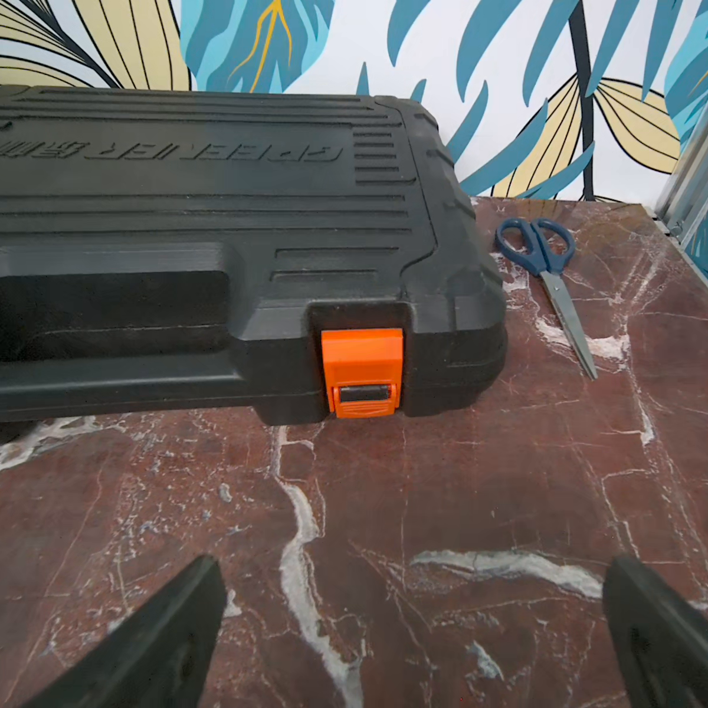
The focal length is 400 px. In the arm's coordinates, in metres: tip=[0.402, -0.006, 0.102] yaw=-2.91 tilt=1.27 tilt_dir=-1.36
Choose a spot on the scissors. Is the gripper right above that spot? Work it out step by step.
Scissors: pixel (542, 261)
Spot straight below the gripper: (399, 660)
Offset right in the picture ≈ 0.106 m
Offset up in the picture ≈ 0.246 m
Picture right, in the arm's axes = (cos(yaw), sin(yaw)) = (cos(-2.91), sin(-2.91)) = (-0.973, -0.230)
Picture up, in the arm's axes = (-sin(yaw), cos(yaw)) = (0.230, -0.973)
Move = offset right · picture right + offset up · picture up = 0.106 · (-0.973, -0.230) + 0.246 · (0.230, -0.973) = (-0.047, -0.264) m
New position = tip + move = (0.402, -0.006) + (-0.047, -0.264) = (0.355, -0.270) m
Distance to move = √((-0.047)² + (-0.264)²) = 0.268 m
Lined up (within 0.02 m)? 0.268 ≥ 0.02, so no
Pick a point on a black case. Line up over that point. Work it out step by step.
Black case: pixel (113, 252)
Spot straight below the gripper: (399, 660)
Offset right in the picture ≈ -0.141 m
Offset up in the picture ≈ 0.126 m
Picture right, in the arm's axes = (cos(yaw), sin(yaw)) = (cos(-2.91), sin(-2.91)) = (-0.973, -0.230)
Picture up, in the arm's axes = (-sin(yaw), cos(yaw)) = (0.230, -0.973)
Move = offset right · picture right + offset up · picture up = -0.141 · (-0.973, -0.230) + 0.126 · (0.230, -0.973) = (0.166, -0.090) m
New position = tip + move = (0.402, -0.006) + (0.166, -0.090) = (0.568, -0.096) m
Distance to move = √(0.166² + (-0.090)²) = 0.189 m
Already lined up (within 0.02 m)? 0.189 ≥ 0.02, so no
